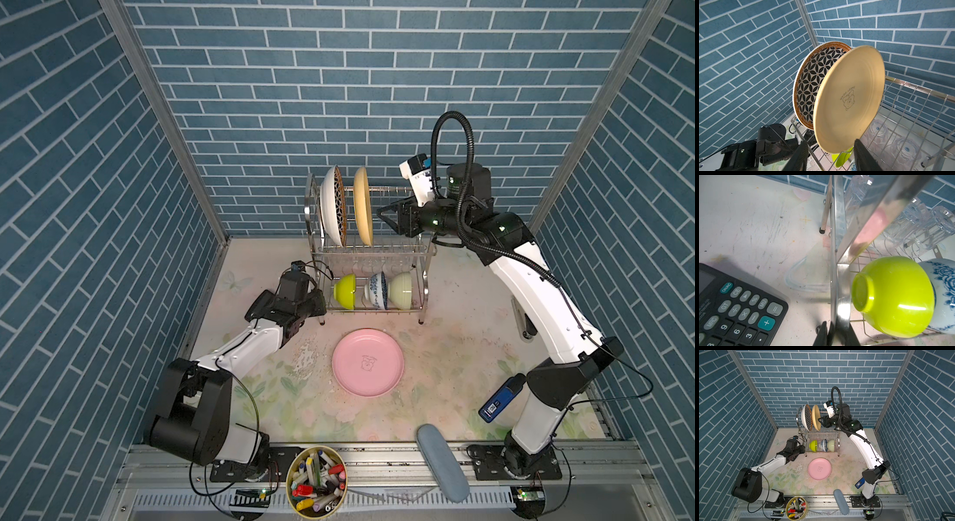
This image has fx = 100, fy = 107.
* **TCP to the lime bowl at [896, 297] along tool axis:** 2 cm.
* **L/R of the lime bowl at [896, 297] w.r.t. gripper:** Right.
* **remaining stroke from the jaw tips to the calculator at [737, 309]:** 5 cm.
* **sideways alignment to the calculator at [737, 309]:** Left 15 cm.
